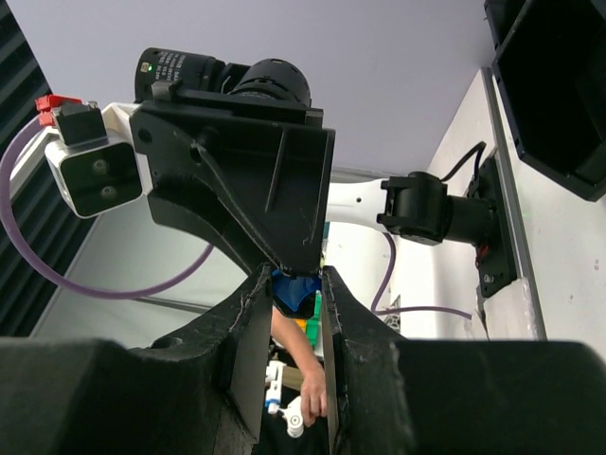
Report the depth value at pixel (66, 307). Approx. 3.068 m
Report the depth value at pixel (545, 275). Approx. 0.383 m
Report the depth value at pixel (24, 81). Approx. 2.539 m
